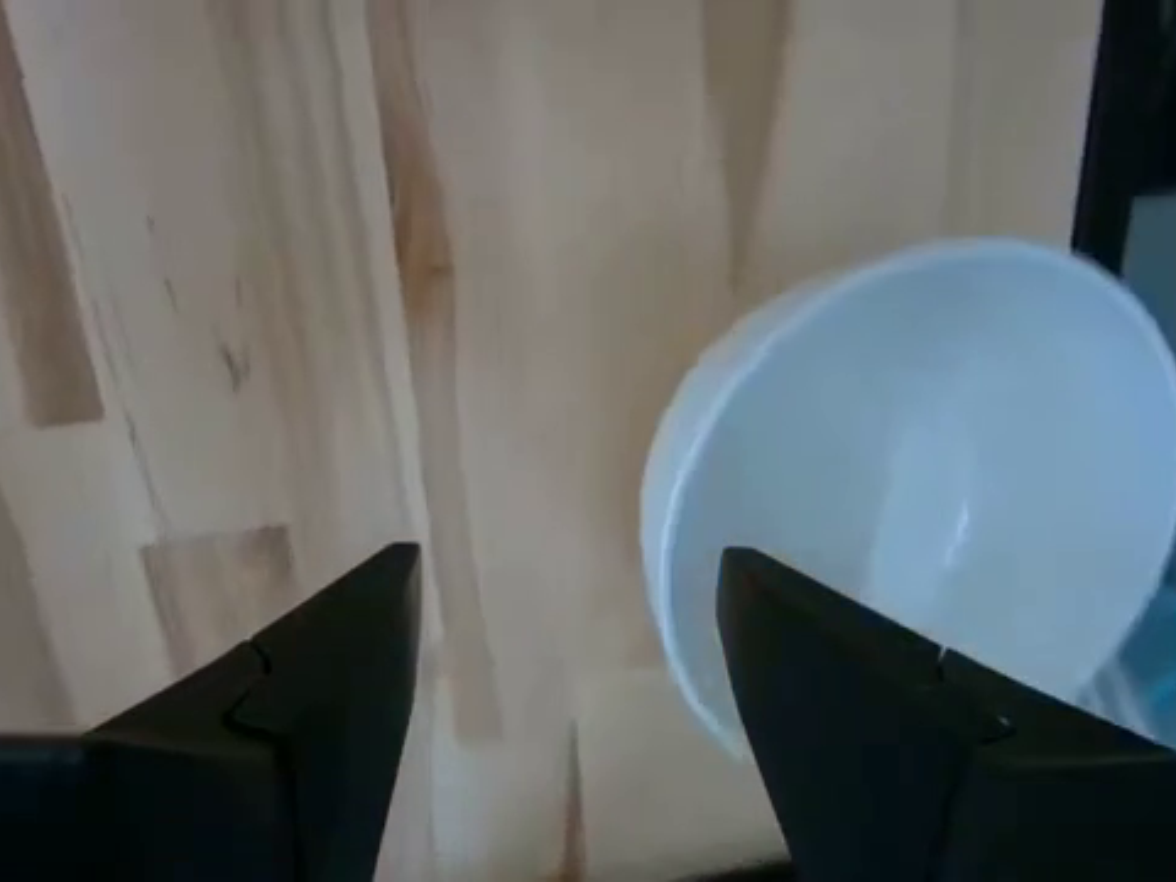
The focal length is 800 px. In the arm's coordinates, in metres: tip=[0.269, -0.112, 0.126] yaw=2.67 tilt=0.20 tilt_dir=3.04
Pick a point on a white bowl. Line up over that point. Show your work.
White bowl: pixel (924, 437)
Where the gripper would land: (461, 385)
Error right in the picture ≈ 0.149 m
Error up in the picture ≈ -0.018 m
Picture right, in the arm's axes = (cos(yaw), sin(yaw)) = (cos(2.67), sin(2.67)) = (-0.891, 0.454)
Picture up, in the arm's axes = (-sin(yaw), cos(yaw)) = (-0.454, -0.891)
Move = error right * picture right + error up * picture up = 0.149 * (-0.891, 0.454) + (-0.018) * (-0.454, -0.891) = (-0.125, 0.084) m
Goal = tip + move = (0.269, -0.112) + (-0.125, 0.084) = (0.144, -0.028) m
Distance to move = sqrt((-0.125)^2 + 0.084^2) = 0.151 m
Already lined up (within 0.02 m)? 0.151 >= 0.02, so no
